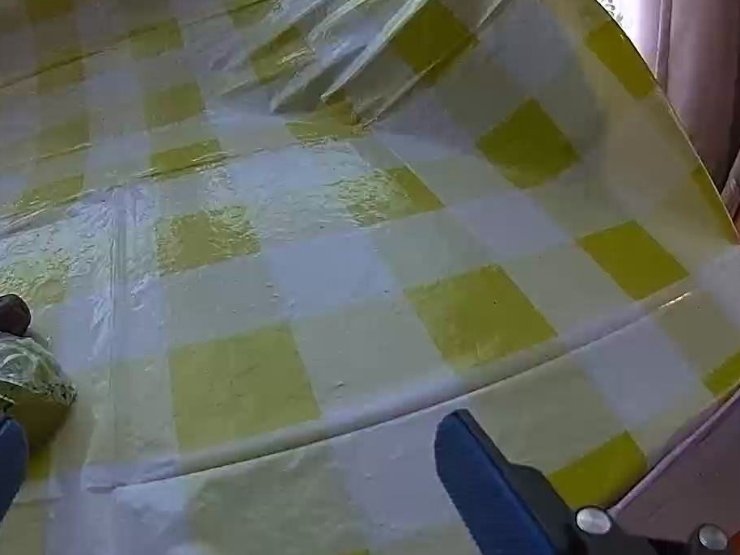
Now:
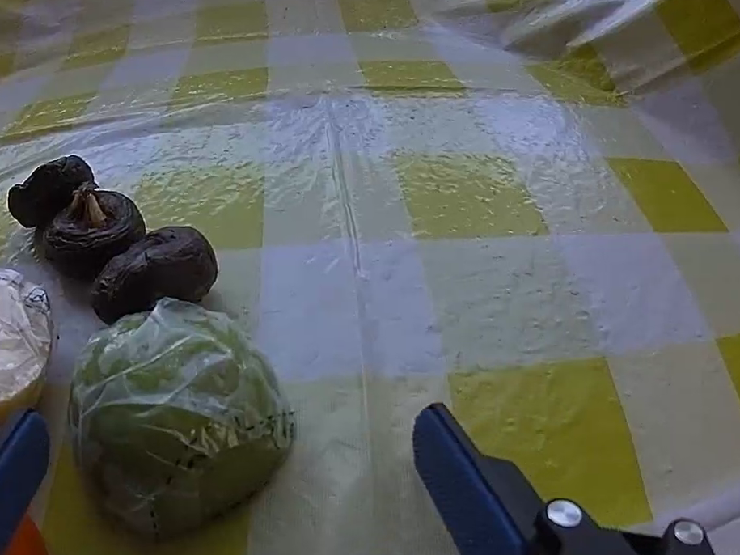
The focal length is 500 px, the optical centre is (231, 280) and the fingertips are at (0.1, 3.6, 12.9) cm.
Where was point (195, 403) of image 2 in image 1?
[3, 377]
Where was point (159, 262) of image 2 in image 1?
out of view
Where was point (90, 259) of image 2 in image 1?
out of view
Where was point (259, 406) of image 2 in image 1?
[42, 378]
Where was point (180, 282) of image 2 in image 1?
[4, 324]
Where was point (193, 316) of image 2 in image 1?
[7, 338]
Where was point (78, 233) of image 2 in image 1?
out of view
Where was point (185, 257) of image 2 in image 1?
[5, 309]
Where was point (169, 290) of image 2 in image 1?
out of view
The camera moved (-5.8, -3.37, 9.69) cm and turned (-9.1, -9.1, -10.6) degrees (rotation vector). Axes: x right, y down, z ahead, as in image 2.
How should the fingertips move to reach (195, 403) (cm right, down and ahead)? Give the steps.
Match in image 1: (3, 377)
Lens distortion: significant, but it mostly cancels in the depth
Corrected for the turn = (3, 377) rotated by (9.1, 9.1, 10.6) degrees = (89, 260)
Parallax in y = 260 - 403 = -143 px
Pixels from centre = 260 - 280 = -20 px
Depth = (focal length * move down - pixels from centre * move ahead) / parallax = (500 * (-3.37) - (-20) * 9.69) / (-143) = (-1685 - (-193.8)) / (-143) = -1491.2 / (-143) = 10.4 cm
Right of the camera = (x - centre x) * depth / focal length = (195 - 231) * 10.4 / 500 = -0.7 cm
Down from the camera = (y - centre y) * depth / focal length = (403 - 280) * 10.4 / 500 = 2.6 cm
From the fingertips = (right, down, depth) - fingertips = (-0.7, 2.6, 10.4) - (0.1, 3.6, 12.9) = (-0.8, -1.0, -2.5) cm
Between the fingers? maybe
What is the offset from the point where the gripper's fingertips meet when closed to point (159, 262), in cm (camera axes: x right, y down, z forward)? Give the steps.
Match in image 1: out of view, so can't triangulate
Depth: about 14.2 cm
Right of the camera = (x - centre x) * depth / focal length = (159 - 231) * 14.2 / 500 = -2.0 cm
Down from the camera = (y - centre y) * depth / focal length = (262 - 280) * 14.2 / 500 = -0.5 cm
From the fingertips = (right, down, depth) - fingertips = (-2.0, -0.5, 14.2) - (0.1, 3.6, 12.9) = (-2.1, -4.1, 1.3) cm
Between the fingers? no
